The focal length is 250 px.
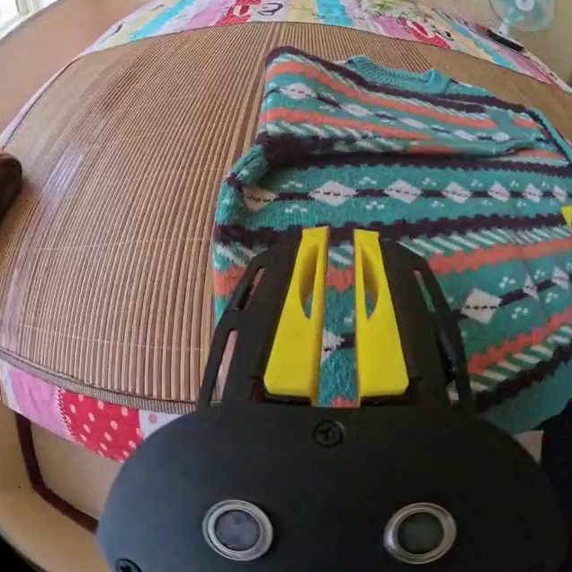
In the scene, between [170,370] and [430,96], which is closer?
[170,370]

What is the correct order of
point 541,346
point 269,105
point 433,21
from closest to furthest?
point 541,346
point 269,105
point 433,21

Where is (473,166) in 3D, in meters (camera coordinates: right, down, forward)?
(0.303, -0.187, 0.305)

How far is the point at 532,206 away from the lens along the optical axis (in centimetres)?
27.3

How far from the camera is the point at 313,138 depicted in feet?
0.963

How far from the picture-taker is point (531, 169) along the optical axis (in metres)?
0.294

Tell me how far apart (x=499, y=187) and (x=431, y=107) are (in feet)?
0.710

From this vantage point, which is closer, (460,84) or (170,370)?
(170,370)

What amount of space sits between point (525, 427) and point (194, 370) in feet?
1.222

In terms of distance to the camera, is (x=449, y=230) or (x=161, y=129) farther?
(x=161, y=129)

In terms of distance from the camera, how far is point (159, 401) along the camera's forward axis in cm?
23.8

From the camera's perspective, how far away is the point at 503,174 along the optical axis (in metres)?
0.297

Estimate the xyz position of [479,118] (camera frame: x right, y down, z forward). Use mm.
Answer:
(397, -341, 343)

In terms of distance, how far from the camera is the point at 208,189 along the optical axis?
1.051 feet

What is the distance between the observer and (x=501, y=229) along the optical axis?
0.261 m

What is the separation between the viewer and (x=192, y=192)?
1.052 feet

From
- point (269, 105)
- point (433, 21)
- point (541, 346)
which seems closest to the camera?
point (541, 346)

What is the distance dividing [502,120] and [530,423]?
58.9 centimetres

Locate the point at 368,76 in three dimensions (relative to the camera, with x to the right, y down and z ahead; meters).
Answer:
(0.153, -0.426, 0.383)

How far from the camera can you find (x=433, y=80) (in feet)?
1.285

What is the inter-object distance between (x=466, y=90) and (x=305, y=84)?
0.441 metres

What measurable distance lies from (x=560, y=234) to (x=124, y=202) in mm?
695

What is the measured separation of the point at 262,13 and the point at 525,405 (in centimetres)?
129.9
